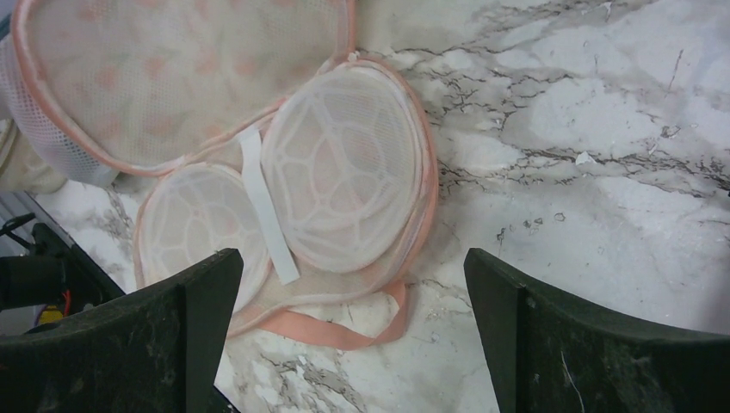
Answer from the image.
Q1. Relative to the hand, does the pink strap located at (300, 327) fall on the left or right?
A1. left

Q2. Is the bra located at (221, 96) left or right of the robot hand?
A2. left

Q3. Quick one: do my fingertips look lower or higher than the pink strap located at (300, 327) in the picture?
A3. higher

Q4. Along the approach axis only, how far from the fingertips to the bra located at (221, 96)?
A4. 214 millimetres

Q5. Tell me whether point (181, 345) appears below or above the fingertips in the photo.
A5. below

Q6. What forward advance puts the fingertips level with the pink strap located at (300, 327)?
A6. 40 millimetres

